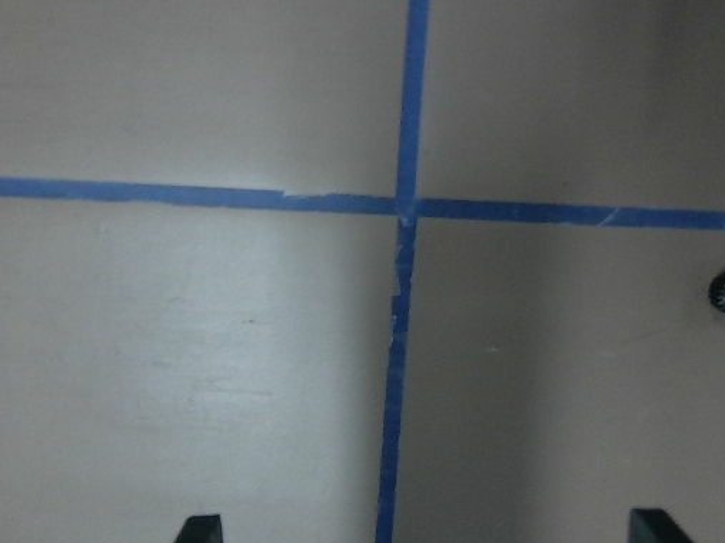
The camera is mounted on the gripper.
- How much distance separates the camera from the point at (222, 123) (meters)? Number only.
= 0.334
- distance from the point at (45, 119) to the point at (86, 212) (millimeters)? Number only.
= 49
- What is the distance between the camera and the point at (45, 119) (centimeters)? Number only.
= 33.6
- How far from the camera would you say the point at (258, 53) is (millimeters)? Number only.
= 326
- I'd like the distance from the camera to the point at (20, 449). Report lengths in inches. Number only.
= 14.7
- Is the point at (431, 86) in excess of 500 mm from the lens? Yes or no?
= No
